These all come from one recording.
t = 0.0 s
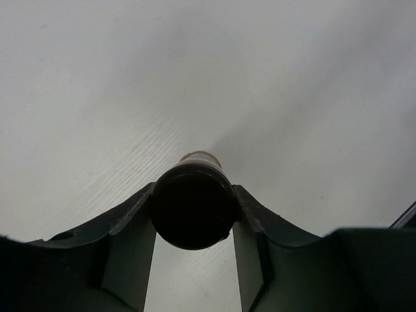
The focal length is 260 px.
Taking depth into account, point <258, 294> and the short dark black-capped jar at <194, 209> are 2.1 inches apart.
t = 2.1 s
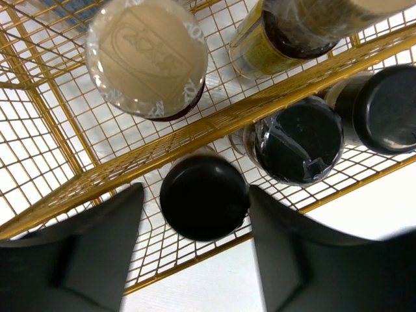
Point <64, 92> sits 8.9 inches from the camera.
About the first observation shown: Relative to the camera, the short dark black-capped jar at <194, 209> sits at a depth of 4.8 inches.
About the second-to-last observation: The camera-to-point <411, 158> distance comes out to 12.7 inches.
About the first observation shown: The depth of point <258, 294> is 3.0 inches.
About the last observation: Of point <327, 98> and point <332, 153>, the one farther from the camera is point <327, 98>.
